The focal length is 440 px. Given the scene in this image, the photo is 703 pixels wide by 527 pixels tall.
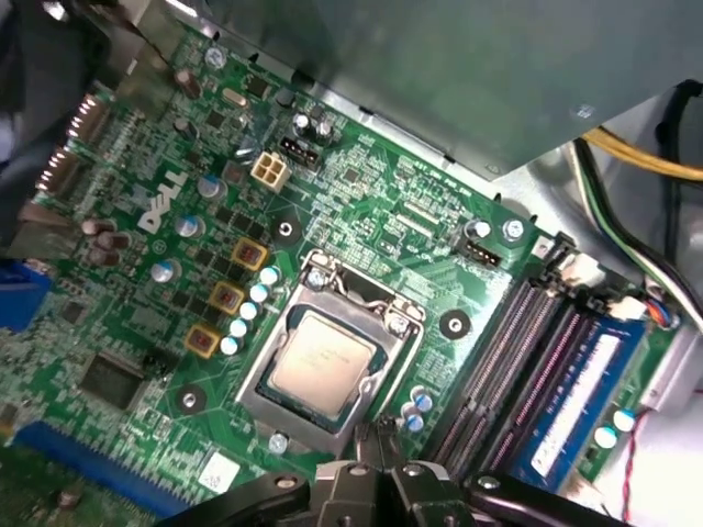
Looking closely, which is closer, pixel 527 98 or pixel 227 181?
pixel 527 98

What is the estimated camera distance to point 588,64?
0.089m

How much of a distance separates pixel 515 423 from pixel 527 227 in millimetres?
75

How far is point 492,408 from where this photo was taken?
0.165 meters

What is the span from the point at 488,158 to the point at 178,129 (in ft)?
0.371

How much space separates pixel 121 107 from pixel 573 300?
18.8 cm

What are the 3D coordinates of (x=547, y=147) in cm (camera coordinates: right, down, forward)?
(5.8, -3.6, 12.8)

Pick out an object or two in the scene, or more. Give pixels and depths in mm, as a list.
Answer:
- green board (374, 220): 168 mm
- cpu (320, 358): 163 mm

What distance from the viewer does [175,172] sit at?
167 millimetres

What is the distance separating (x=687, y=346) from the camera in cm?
17.8

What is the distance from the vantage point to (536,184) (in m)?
0.180

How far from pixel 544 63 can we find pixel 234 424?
0.508 feet

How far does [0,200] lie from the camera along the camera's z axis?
0.113 m

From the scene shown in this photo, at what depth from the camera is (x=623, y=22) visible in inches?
2.96

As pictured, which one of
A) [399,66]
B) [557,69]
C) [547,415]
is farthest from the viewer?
[547,415]

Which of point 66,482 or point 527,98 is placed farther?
point 66,482

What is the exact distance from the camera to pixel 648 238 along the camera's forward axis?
0.182 meters

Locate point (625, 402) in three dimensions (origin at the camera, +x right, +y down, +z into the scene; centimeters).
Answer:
(10.9, 5.3, 17.1)
